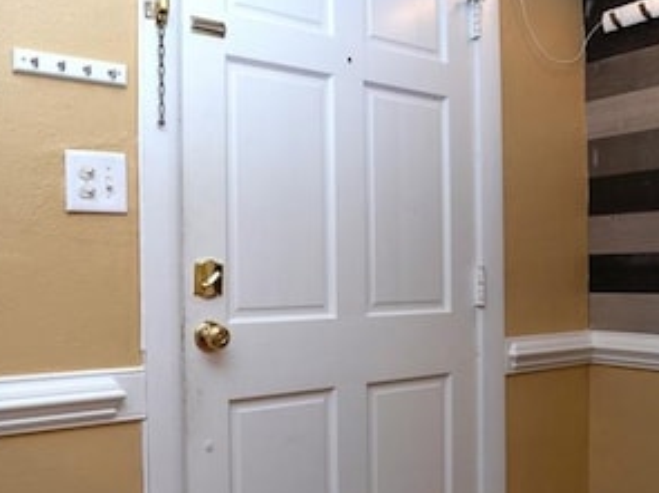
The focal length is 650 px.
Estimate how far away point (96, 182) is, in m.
1.370
